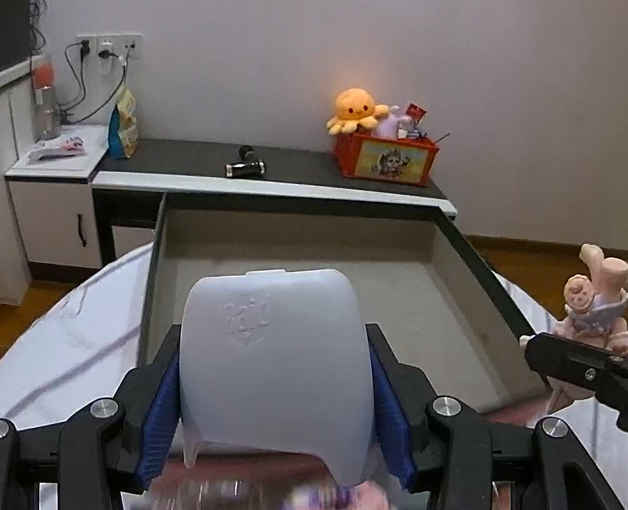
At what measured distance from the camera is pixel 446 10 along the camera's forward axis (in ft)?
3.761

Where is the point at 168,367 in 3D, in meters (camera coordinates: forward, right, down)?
(0.088, -0.036, 0.029)

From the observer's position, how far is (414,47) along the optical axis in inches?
48.19

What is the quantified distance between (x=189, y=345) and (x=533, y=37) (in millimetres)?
1768

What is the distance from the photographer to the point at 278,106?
1.280 metres

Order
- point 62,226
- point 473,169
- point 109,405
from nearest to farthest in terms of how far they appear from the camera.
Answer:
point 109,405
point 62,226
point 473,169

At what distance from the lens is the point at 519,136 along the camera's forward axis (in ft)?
4.988

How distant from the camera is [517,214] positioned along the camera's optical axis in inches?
70.58

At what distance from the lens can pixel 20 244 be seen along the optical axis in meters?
0.990

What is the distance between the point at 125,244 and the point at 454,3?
1.437m

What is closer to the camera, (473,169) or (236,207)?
(236,207)

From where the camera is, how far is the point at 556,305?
1613mm

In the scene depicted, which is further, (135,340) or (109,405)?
(135,340)

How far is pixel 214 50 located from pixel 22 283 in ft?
3.391

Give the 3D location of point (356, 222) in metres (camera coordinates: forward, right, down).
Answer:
(0.375, 0.042, -0.032)

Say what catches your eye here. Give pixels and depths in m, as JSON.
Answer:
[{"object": "open box", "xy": [479, 260], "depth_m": 0.329}, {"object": "white plastic housing", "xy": [273, 360], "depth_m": 0.086}]

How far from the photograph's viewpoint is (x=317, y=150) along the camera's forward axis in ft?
4.630

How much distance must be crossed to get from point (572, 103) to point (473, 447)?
1.999 m
